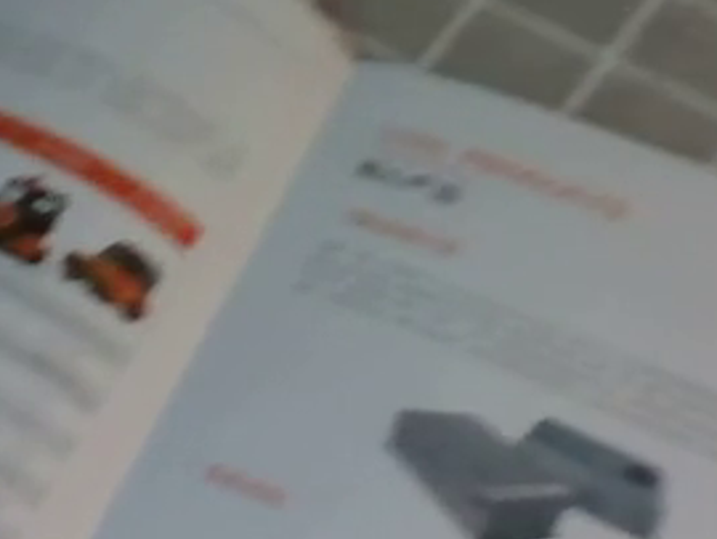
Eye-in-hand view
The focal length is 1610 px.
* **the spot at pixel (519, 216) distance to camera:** 51 centimeters
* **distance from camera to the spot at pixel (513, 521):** 45 centimeters
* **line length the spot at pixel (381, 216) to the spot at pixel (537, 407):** 8 centimeters
